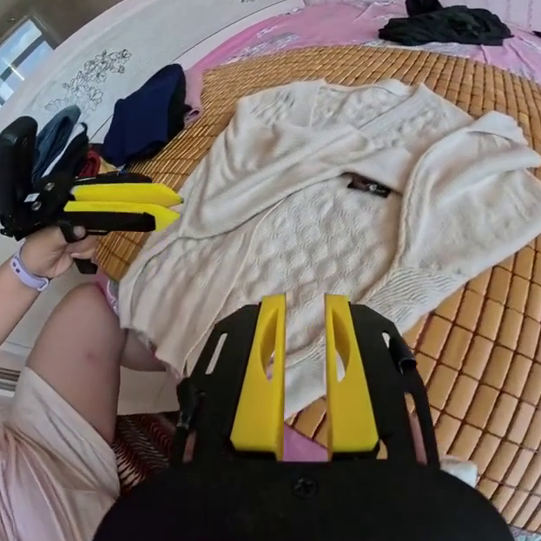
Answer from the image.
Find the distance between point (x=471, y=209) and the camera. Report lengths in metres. Around 0.206 meters.
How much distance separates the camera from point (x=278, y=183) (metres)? Its depth is about 0.321 meters.
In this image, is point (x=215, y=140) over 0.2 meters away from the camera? Yes
